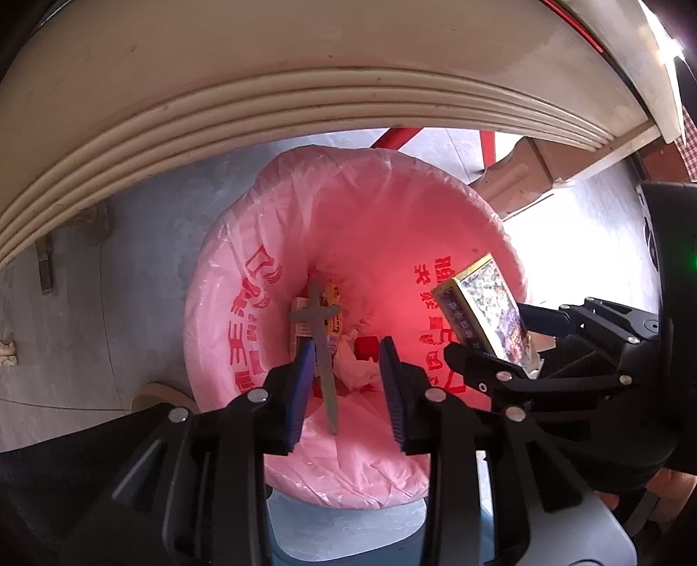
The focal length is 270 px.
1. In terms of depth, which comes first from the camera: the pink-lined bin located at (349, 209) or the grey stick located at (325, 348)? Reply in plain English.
Depth-wise, of the pink-lined bin located at (349, 209) and the grey stick located at (325, 348), the nearer is the pink-lined bin.
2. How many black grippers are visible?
Two
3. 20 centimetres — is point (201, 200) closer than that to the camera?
Nope
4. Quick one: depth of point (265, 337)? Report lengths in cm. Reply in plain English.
Along the camera's viewing axis, point (265, 337) is 26.8 centimetres out.
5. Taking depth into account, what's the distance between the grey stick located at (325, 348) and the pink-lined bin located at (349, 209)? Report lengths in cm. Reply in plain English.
The distance separating the grey stick located at (325, 348) and the pink-lined bin located at (349, 209) is roughly 16.3 centimetres.
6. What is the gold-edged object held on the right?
It is a small box with a patterned face.
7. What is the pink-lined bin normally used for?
Holding trash
